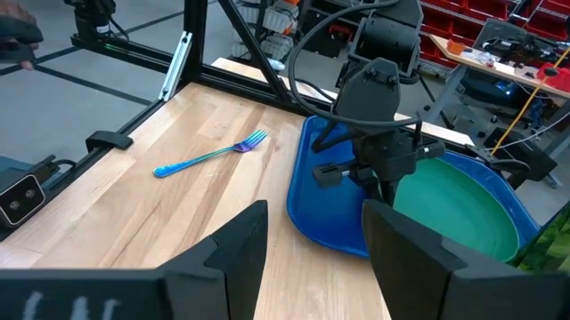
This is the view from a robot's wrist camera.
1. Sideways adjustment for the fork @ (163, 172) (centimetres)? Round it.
Left 18 centimetres
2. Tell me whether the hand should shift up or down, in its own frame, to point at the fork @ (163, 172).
Down
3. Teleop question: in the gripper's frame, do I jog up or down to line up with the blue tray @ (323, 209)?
Down
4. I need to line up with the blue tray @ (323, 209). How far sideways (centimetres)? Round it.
Right 5 centimetres
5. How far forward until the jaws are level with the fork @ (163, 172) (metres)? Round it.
0.28 metres
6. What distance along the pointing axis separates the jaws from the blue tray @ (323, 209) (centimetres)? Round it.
28 centimetres
